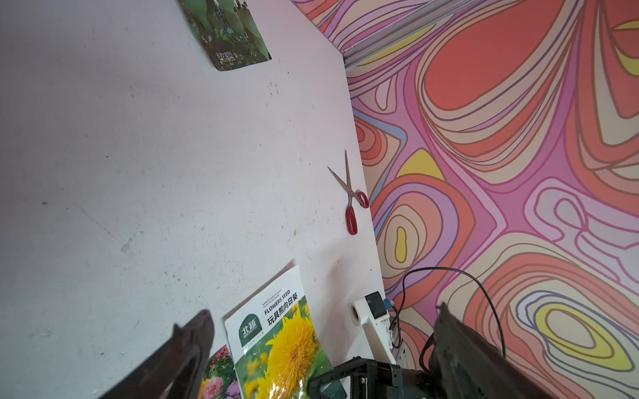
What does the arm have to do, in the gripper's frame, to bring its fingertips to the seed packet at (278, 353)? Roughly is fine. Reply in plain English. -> Move 48 millimetres to the left, 177 millimetres down and 89 millimetres forward.
